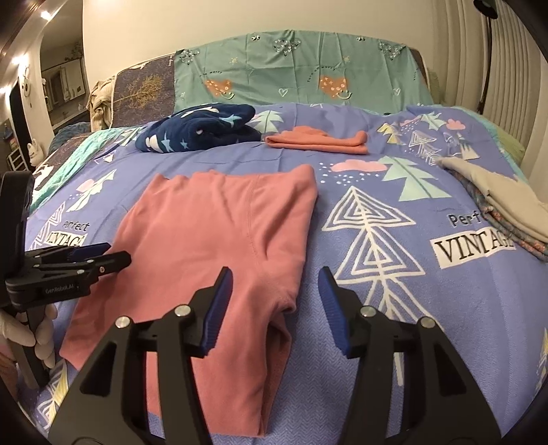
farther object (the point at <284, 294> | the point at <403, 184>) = point at <403, 184>
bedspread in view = yes
